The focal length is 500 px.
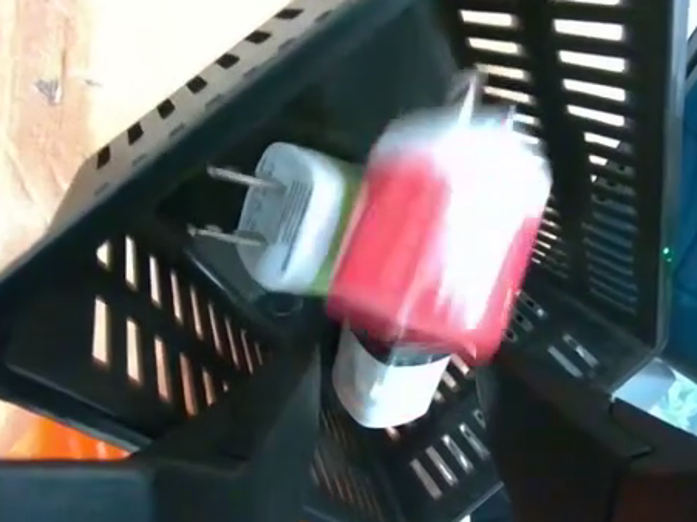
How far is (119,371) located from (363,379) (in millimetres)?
78

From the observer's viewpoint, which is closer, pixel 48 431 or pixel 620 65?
pixel 620 65

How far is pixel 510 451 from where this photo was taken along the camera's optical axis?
8.7cm

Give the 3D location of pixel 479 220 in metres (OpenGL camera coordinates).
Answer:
(0.022, 0.007, -0.084)

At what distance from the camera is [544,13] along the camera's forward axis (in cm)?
9.7

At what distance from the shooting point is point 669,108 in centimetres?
9.5

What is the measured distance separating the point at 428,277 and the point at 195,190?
0.06m

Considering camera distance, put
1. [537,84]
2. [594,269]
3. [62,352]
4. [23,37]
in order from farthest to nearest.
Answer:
[594,269]
[537,84]
[23,37]
[62,352]

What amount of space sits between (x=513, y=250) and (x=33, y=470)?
7.4 centimetres

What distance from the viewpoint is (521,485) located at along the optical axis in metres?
0.08

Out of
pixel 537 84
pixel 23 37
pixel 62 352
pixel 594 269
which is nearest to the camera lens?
pixel 62 352

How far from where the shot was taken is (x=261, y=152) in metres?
0.12

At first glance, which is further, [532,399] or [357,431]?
[357,431]

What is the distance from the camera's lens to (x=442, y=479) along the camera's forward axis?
0.17 m

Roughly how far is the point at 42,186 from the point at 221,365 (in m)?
0.05

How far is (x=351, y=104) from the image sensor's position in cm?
12.2

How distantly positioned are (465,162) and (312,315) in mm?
79

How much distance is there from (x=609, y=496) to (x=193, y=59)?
0.10 meters

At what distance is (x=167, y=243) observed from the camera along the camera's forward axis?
11.3cm

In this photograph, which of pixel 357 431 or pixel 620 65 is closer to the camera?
pixel 620 65

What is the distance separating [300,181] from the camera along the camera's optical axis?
102mm

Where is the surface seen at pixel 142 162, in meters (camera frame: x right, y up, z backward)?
(-0.022, 0.011, -0.055)

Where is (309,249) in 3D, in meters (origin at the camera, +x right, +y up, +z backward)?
(-0.008, 0.002, -0.103)
